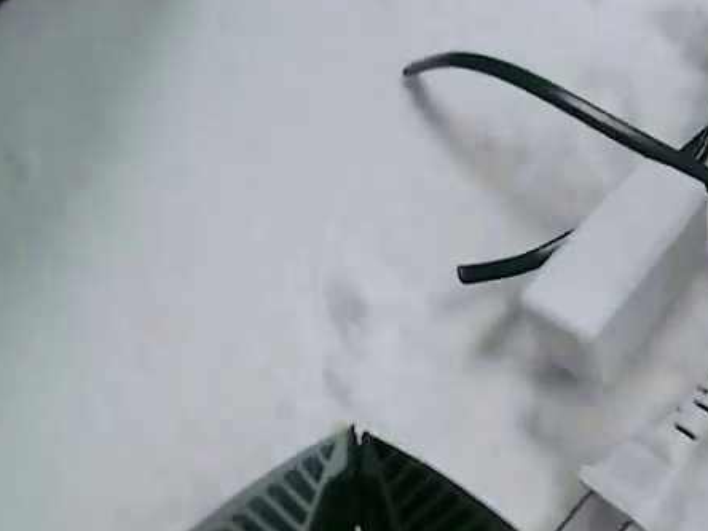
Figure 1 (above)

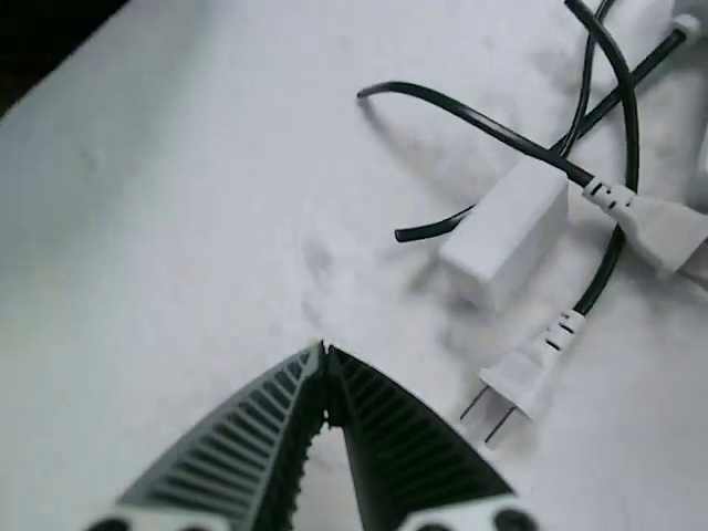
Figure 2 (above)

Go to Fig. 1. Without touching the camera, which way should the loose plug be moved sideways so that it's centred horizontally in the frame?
left
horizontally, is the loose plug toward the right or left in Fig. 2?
right
